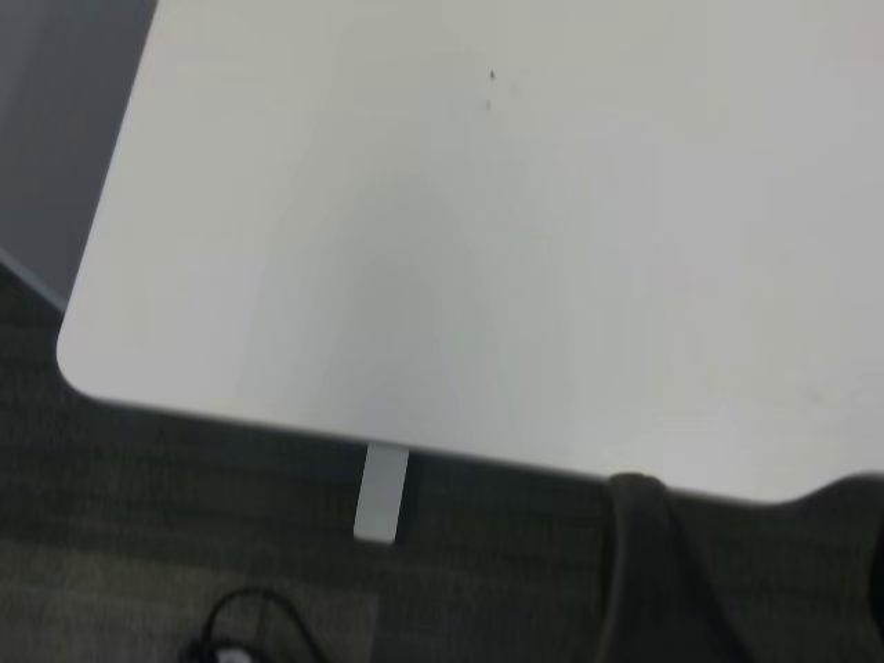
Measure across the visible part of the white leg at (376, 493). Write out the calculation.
Real size ~ 6.1 cm
Endpoints: (360, 491), (401, 497)
Apparent size = sqrt((401 - 360)**2 + (497 - 491)**2) = 41 px
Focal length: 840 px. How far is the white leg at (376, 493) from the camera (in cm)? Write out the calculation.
Depth = focal length * real size / apparent size = 840 * 6.1 / 41 = 125.0 cm
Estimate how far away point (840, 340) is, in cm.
47.6
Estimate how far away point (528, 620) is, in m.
1.206
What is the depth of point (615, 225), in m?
0.499
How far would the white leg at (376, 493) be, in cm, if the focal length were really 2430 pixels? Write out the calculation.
Depth = focal length * real size / apparent size = 2430 * 6.1 / 41 = 361.5 cm
